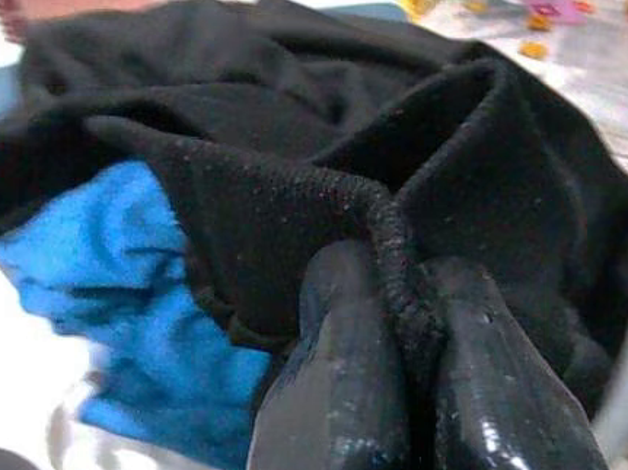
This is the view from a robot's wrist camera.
<question>Please report the distance between the lens and point <79, 309>. Roughly is fine.</question>
<answer>About 25 cm.</answer>
<question>Give me the range from the camera to point <328, 210>. Roughly is fine.</question>
<answer>About 10 cm.</answer>
<question>Please tell me the depth of point <437, 364> as seen from the camera. Roughly is fine.</question>
<answer>About 7 cm.</answer>
<question>Tell me which of point <123, 274> and point <421, 355> is more distant from the lens.</question>
<answer>Point <123, 274>.</answer>
<question>Can you tell how far point <89, 440> is from the camera? Roughly is fine.</question>
<answer>About 24 cm.</answer>
<question>How distant is point <89, 440> from point <328, 210>? Roughly is fine.</question>
<answer>About 19 cm.</answer>
<question>Calculate the distance from point <79, 309> to point <123, 274>. Roughly is fine.</question>
<answer>About 3 cm.</answer>
<question>How far does point <437, 364> sit from point <121, 338>? Roughly is fine.</question>
<answer>About 21 cm.</answer>
